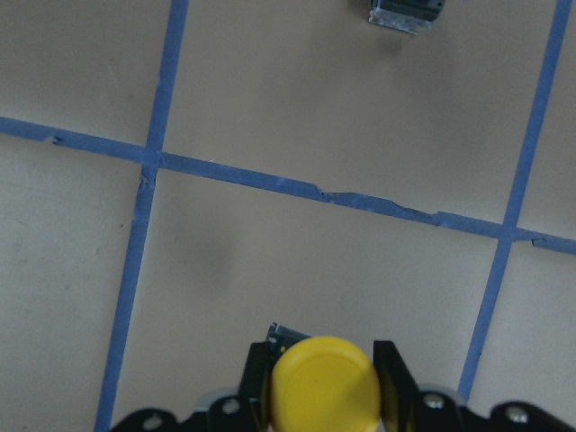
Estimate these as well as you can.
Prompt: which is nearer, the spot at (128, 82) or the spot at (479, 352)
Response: the spot at (128, 82)

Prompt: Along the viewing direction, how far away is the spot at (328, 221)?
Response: 26.9 cm

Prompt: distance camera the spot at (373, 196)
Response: 26.8 cm

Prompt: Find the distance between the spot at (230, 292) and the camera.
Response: 27.0 cm

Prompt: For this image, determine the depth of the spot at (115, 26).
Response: 24.5 cm

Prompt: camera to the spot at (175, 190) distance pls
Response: 25.9 cm

